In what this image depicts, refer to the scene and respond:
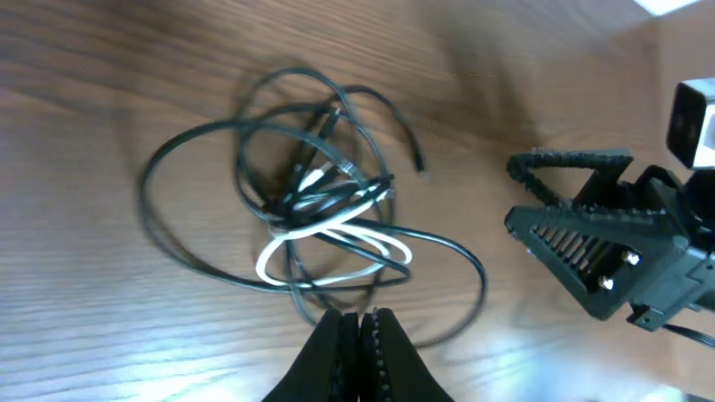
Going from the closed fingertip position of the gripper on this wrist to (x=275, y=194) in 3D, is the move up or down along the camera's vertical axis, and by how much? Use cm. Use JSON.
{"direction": "up", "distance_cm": 3.9}

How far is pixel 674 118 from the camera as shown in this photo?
0.701ft

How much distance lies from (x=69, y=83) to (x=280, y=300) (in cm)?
20.2

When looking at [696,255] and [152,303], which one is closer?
[696,255]

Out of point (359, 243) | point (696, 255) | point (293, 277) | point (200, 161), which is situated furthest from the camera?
point (359, 243)

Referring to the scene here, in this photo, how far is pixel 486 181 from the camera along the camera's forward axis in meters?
0.44

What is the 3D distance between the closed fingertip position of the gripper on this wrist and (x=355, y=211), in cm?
18.3

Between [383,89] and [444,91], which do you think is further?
[444,91]

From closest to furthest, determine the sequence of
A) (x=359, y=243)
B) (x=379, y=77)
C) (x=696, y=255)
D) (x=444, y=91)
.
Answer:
(x=696, y=255), (x=359, y=243), (x=379, y=77), (x=444, y=91)

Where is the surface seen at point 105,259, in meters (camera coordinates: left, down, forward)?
(0.160, 0.036, 0.226)

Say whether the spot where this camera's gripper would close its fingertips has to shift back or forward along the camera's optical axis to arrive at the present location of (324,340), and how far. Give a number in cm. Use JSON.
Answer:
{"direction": "back", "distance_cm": 2.2}

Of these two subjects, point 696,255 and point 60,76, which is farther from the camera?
point 60,76

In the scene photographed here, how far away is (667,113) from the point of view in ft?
2.60

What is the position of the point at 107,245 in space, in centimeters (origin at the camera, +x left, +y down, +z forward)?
(15.9, 2.7, 22.7)

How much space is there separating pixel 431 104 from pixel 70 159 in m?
0.32

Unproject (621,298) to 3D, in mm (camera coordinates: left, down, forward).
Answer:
(-142, 53, 195)

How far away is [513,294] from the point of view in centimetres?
46.5

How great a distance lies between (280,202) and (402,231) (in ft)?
0.42

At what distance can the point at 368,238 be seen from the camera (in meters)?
0.32

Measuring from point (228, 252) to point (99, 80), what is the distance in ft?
0.46

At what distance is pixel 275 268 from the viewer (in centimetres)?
28.8

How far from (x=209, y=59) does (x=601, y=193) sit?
0.30 metres

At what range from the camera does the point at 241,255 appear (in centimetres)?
27.4

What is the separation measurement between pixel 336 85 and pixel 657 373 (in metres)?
0.87

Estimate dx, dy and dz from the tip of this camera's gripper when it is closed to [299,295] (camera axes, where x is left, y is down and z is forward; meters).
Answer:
(0.049, 0.044, 0.204)

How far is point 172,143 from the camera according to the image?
24.9cm

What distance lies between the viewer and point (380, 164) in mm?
351
